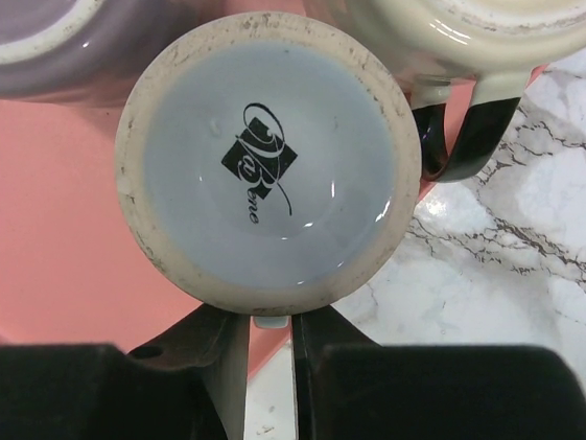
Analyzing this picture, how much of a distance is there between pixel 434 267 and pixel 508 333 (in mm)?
58

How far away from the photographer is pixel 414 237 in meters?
0.198

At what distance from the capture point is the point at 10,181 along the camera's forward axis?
179 mm

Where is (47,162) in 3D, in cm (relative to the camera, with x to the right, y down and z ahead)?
(-10.8, -2.5, 17.7)

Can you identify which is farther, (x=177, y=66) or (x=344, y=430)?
(x=177, y=66)

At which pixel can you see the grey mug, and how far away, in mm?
(270,166), 94 mm

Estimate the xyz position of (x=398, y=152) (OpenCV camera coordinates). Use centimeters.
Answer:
(2.2, -1.4, 8.7)

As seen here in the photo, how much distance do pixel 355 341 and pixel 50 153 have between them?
0.530 feet

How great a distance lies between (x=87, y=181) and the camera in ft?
0.592

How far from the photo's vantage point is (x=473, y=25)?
0.300 feet

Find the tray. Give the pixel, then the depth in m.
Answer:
(46, 229), 0.185 m

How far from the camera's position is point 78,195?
0.182 meters

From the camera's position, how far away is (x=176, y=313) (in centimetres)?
19.9

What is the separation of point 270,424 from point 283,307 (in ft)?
0.514

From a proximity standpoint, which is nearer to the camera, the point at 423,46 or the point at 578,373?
the point at 423,46

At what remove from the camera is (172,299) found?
0.647 feet

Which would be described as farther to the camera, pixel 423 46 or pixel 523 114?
pixel 523 114

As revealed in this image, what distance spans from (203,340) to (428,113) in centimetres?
12.5

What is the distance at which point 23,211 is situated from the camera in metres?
0.183
